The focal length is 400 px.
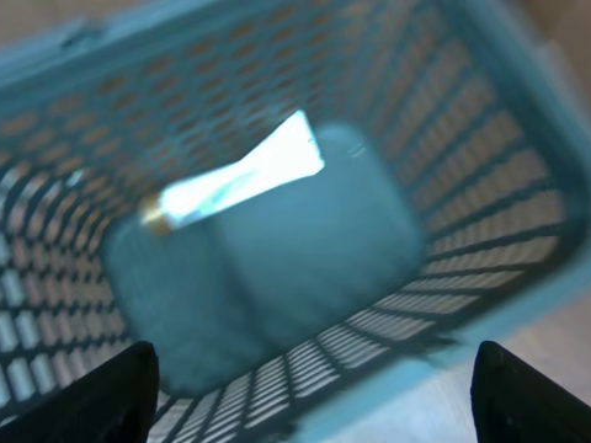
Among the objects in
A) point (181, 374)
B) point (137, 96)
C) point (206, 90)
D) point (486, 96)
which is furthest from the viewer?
point (181, 374)

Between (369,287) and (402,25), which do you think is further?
(369,287)

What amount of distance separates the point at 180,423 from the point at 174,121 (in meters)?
0.287

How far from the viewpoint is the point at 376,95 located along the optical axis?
445 mm

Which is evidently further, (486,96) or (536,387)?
(486,96)

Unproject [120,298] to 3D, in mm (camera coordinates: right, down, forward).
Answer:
(-200, 88, 461)

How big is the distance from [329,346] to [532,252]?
18.6 centimetres

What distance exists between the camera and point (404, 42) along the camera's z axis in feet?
1.177

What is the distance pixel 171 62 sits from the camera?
0.318 metres

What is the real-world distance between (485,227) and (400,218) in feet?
0.468

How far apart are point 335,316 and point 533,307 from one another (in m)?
0.260

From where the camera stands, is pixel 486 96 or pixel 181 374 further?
pixel 181 374

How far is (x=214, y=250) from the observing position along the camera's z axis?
48.0 cm

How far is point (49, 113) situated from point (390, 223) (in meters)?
0.365

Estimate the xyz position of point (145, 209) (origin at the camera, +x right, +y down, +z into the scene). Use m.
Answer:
(-0.177, -0.014, 0.481)

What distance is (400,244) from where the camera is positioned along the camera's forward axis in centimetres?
48.4

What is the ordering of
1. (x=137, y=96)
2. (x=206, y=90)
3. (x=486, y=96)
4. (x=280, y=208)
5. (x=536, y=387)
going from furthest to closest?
1. (x=280, y=208)
2. (x=206, y=90)
3. (x=137, y=96)
4. (x=486, y=96)
5. (x=536, y=387)

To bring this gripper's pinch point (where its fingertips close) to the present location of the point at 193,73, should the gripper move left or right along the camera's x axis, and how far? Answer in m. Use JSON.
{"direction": "left", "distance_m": 0.088}

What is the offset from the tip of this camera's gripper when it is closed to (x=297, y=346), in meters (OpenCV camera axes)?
(0.000, 0.106, 0.353)

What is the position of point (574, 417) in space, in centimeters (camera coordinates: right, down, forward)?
(4.3, 3.0, 5.9)

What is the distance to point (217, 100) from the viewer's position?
386mm

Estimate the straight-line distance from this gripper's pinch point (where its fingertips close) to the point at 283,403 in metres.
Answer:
0.196

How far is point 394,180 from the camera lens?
0.490 metres

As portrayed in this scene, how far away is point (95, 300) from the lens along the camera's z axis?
0.423m

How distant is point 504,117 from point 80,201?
403mm

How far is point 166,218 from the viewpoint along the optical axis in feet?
1.583

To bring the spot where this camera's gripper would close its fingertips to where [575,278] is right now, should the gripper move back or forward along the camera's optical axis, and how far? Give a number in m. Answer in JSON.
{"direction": "forward", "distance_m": 0.130}
